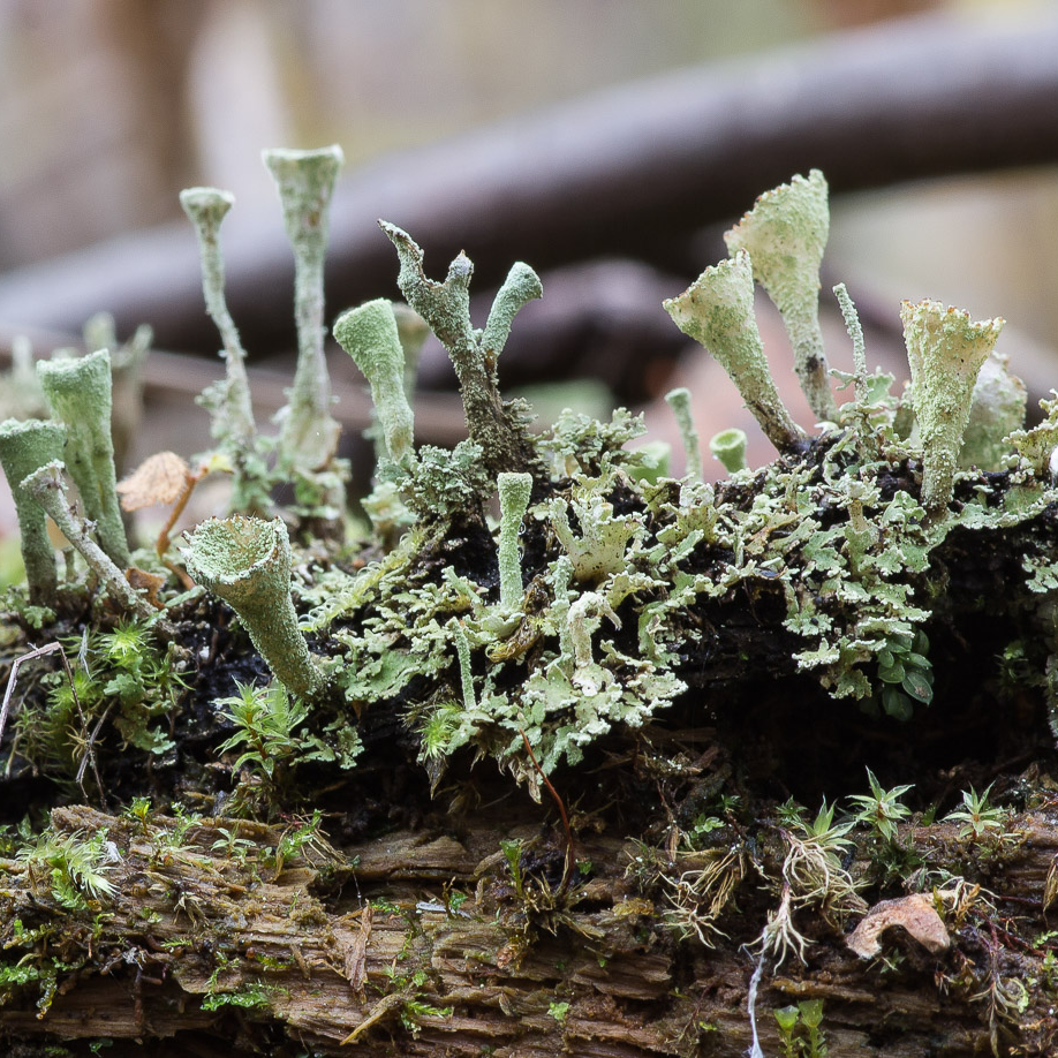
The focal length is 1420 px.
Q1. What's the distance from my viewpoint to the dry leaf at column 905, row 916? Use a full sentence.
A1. The dry leaf at column 905, row 916 sits 8.4cm from the camera.

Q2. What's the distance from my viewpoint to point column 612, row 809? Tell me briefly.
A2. Point column 612, row 809 sits 9.3cm from the camera.

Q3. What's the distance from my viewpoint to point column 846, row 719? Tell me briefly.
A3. Point column 846, row 719 sits 9.7cm from the camera.

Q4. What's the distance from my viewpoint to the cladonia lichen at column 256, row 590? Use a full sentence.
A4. The cladonia lichen at column 256, row 590 sits 9.0cm from the camera.

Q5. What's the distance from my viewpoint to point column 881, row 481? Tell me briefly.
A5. Point column 881, row 481 sits 9.7cm from the camera.

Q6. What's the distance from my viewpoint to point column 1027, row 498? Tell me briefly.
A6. Point column 1027, row 498 sits 9.4cm from the camera.

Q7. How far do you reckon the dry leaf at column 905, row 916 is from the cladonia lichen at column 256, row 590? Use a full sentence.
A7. Between the dry leaf at column 905, row 916 and the cladonia lichen at column 256, row 590, the distance is 4.3cm.

